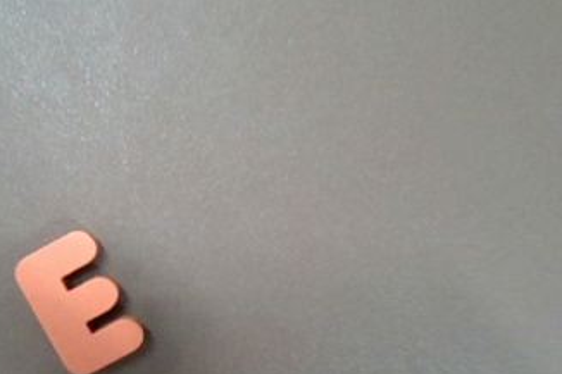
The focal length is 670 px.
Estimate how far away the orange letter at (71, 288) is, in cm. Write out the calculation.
Actual span ≈ 3.1 cm
Endpoints: (47, 244), (111, 362)
Span in pixels = √((111 − 47)² + (362 − 244)²) = 134 px
Depth = focal length × actual span ÷ span in pixels = 670 × 3.1 ÷ 134 = 15.5 cm
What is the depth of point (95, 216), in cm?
16.2
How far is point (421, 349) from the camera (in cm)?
16.5
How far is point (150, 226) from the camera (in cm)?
16.2
